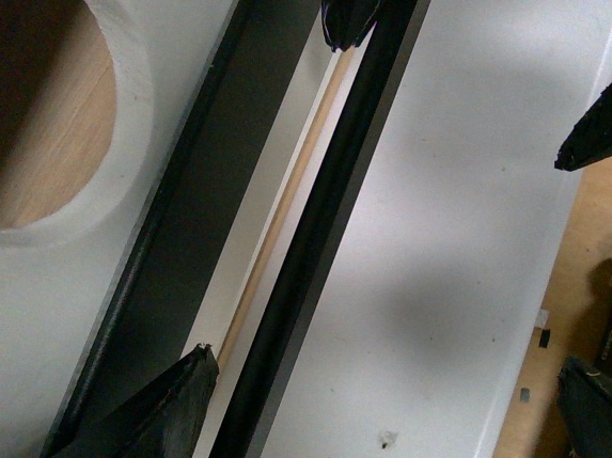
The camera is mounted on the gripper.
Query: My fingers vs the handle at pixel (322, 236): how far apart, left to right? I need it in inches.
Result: My estimate is 0.5 inches left.
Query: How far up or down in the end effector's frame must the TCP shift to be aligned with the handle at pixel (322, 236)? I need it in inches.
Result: Shift 1.1 inches up.
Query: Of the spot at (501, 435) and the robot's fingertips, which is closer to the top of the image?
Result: The robot's fingertips are closer to the top edge than the spot at (501, 435).
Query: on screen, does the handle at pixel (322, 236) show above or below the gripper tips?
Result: The handle at pixel (322, 236) appears above the gripper tips in the picture.
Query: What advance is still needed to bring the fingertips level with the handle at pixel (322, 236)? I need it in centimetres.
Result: Something like 0.6 centimetres.
